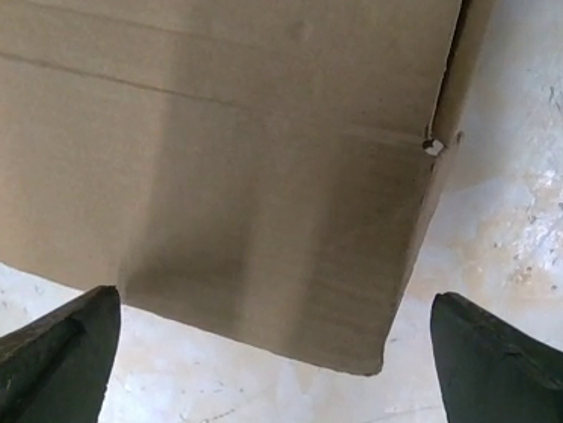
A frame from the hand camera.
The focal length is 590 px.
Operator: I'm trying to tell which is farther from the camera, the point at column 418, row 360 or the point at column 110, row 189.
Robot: The point at column 418, row 360.
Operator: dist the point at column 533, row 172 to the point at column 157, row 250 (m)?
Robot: 0.122 m.
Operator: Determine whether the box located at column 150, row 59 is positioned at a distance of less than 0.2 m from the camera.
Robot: Yes.
